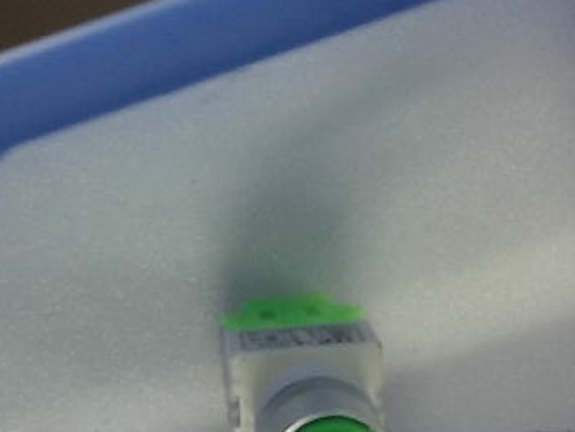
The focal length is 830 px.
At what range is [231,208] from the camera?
251 millimetres

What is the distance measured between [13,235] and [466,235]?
0.456ft

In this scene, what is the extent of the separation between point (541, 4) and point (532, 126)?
0.120ft

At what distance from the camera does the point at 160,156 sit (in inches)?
9.59

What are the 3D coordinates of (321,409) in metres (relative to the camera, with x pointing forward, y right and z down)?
(0.217, 0.008, 0.049)

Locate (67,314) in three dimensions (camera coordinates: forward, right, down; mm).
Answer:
(252, -68, 30)

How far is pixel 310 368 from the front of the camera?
0.235 meters

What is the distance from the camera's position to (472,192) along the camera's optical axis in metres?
0.261

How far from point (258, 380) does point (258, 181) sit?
58 mm

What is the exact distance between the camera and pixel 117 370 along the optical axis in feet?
0.853

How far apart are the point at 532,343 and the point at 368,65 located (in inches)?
4.19

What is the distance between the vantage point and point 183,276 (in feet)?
0.836

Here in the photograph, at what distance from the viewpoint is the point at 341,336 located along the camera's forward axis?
0.795 feet

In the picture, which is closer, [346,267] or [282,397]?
[282,397]

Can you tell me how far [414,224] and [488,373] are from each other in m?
0.057

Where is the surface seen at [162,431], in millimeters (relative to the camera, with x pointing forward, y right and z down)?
(268, -40, 68)

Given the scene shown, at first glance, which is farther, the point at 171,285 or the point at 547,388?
the point at 547,388

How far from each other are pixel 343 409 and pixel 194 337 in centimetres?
6.1

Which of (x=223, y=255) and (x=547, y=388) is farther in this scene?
(x=547, y=388)

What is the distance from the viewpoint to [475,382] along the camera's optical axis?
0.280m

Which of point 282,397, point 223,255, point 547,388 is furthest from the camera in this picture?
point 547,388

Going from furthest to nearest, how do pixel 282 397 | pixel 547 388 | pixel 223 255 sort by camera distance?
pixel 547 388
pixel 223 255
pixel 282 397

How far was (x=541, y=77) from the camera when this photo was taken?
25.5cm
